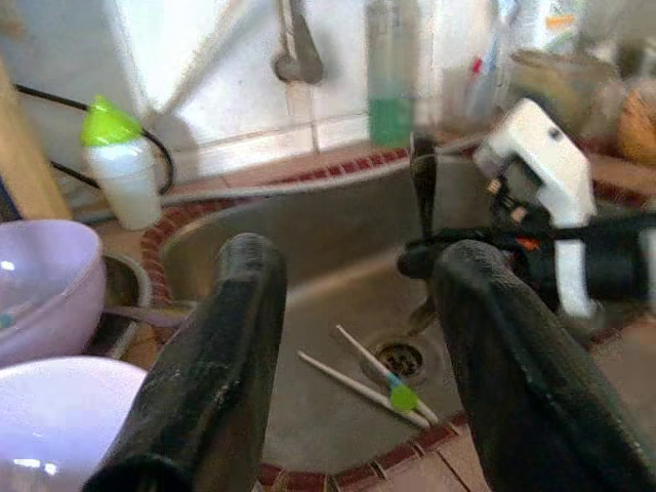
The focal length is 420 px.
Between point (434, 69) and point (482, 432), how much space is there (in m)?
0.60

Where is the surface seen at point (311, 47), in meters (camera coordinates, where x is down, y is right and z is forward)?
(-0.202, -0.020, 0.423)

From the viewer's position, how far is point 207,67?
446mm

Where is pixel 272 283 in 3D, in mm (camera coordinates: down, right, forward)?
(8, -12, 86)

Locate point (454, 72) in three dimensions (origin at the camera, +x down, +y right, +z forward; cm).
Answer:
(-22.9, 16.5, 54.7)

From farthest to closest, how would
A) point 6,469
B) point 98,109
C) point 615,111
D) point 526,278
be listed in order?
point 615,111 > point 98,109 > point 526,278 > point 6,469

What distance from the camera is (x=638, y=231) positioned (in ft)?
0.62

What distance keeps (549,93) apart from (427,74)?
0.569ft

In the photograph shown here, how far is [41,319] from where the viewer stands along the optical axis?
0.581ft

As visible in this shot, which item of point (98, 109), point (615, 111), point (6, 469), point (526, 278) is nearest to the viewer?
point (6, 469)

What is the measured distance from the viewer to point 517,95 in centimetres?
50.3

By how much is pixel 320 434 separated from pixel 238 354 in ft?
1.10

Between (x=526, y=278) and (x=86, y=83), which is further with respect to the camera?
(x=86, y=83)

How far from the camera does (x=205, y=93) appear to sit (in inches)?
17.97

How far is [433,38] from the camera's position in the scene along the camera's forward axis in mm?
567

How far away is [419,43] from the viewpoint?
56.1cm

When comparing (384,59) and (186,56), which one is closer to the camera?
(186,56)

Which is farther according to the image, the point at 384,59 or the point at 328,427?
the point at 384,59

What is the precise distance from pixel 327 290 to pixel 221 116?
24.3 cm

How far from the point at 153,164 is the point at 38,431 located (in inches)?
10.87

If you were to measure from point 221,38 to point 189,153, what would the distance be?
0.13 meters

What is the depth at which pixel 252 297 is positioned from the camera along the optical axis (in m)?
0.07

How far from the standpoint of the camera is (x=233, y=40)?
44.7 cm
